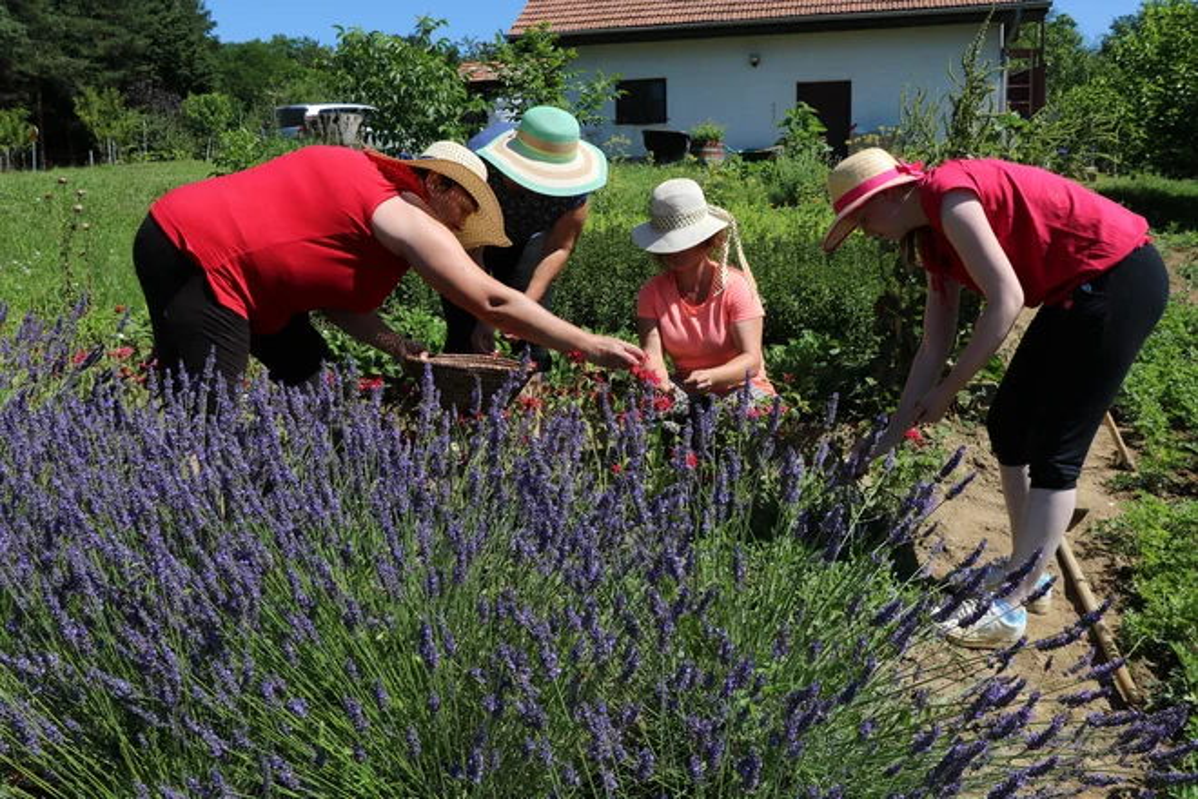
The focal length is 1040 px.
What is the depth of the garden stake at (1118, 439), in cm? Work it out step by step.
Endpoints: (1105, 414), (1134, 472)
Physical size ≈ 29.1 cm
Apparent size = √((1134 − 1105)² + (472 − 414)²) = 65 px
Depth = focal length × physical size ÷ apparent size = 1040 × 29.1 ÷ 65 = 465.6 cm
